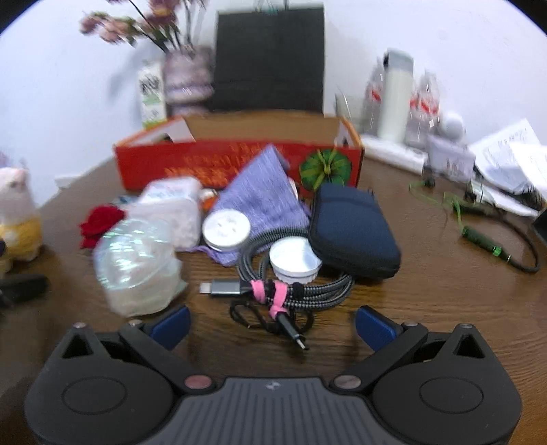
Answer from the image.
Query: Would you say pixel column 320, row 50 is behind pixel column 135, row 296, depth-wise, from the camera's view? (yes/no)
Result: yes
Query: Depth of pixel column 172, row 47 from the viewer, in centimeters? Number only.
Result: 43.7
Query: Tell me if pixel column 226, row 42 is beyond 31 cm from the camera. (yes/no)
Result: yes
